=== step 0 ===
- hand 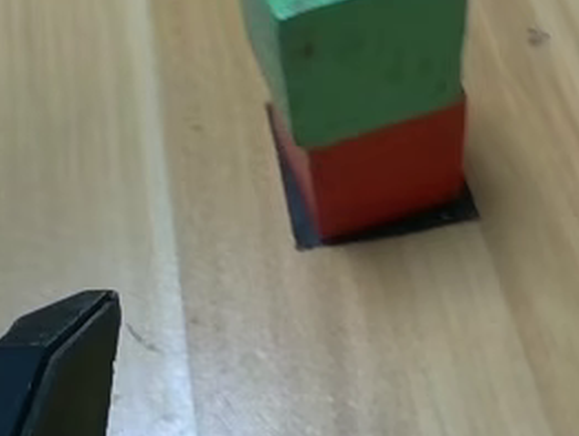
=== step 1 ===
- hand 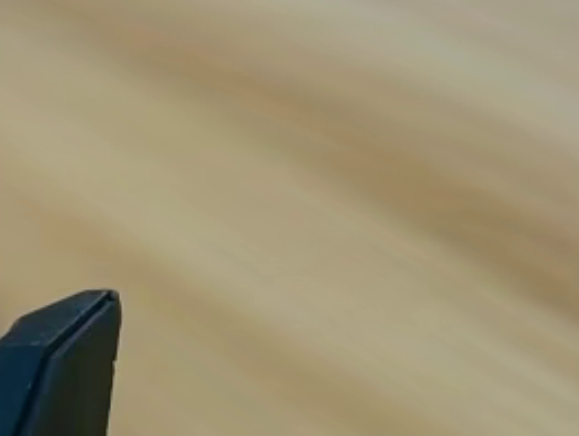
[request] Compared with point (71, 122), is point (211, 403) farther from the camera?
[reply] no
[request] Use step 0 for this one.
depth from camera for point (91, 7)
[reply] 29 centimetres
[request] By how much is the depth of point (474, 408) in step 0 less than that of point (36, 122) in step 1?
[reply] 13 centimetres
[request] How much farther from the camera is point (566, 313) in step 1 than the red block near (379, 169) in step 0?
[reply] 4 centimetres
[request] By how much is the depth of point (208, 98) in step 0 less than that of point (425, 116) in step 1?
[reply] 6 centimetres
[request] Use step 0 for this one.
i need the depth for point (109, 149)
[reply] 25 centimetres
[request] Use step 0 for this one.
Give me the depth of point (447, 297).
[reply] 22 centimetres
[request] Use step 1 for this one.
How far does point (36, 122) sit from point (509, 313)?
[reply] 19 centimetres
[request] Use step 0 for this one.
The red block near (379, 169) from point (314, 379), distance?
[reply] 5 centimetres
